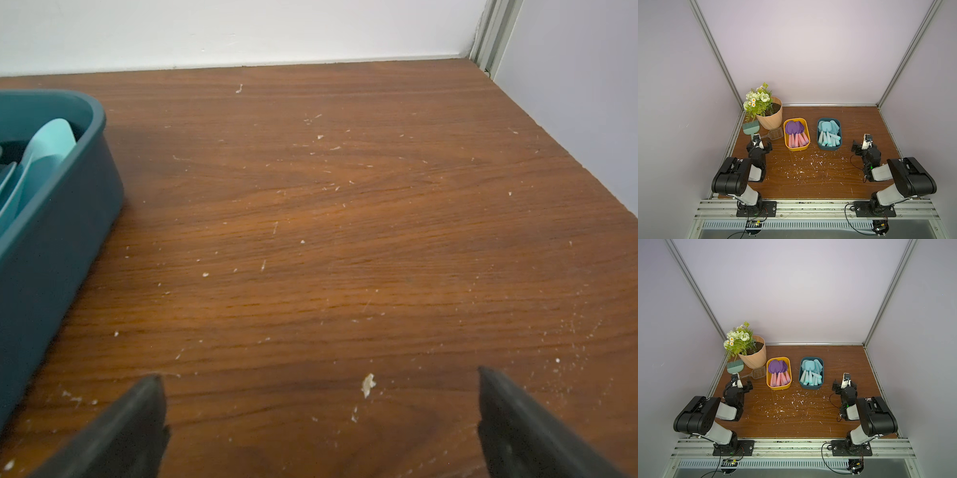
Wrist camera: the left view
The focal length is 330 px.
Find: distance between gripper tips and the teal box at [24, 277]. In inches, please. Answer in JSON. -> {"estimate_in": 6.4}
